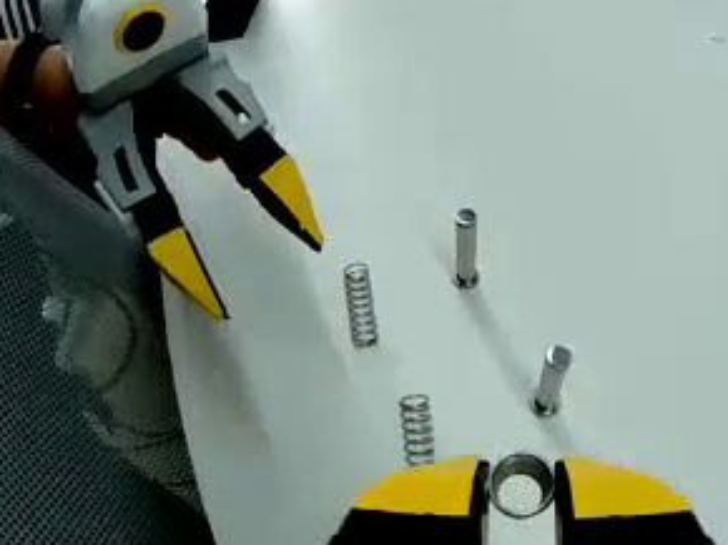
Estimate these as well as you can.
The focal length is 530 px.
How much is the distance from the spot at <277, 124> to the spot at <546, 21> in centimetres? Digits only. 31.1
The spot at <274, 473> or the spot at <546, 21>, which one's closer? spot at <274, 473>
Tell me the distance between the spot at <473, 21> and the spot at <546, 99>. Report lengths in centimetres. Digits only. 16.2
distance camera the spot at <277, 124>
Report lengths in centimetres. Digits only. 45.2
Ranking the spot at <490, 443> and the spot at <686, 66> by distance from the camera, which comes out farther? spot at <686, 66>
If you measured from the camera, would the spot at <473, 21> or the spot at <546, 99> be closer? spot at <546, 99>
Find the distance between the spot at <490, 443> and the spot at <274, 473>. Report lengths in centimetres. Digits only. 11.7
